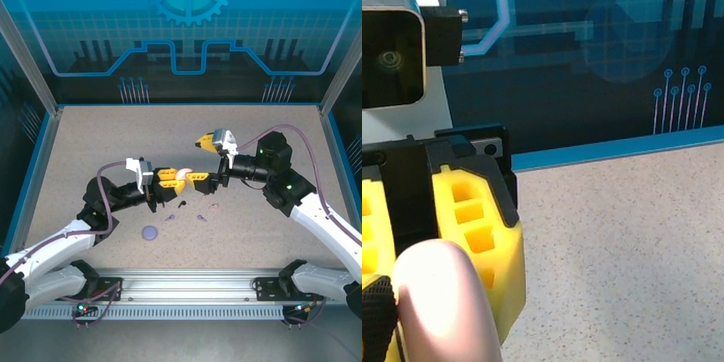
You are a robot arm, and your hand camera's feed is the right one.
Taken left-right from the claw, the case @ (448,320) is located 3.1 centimetres left.
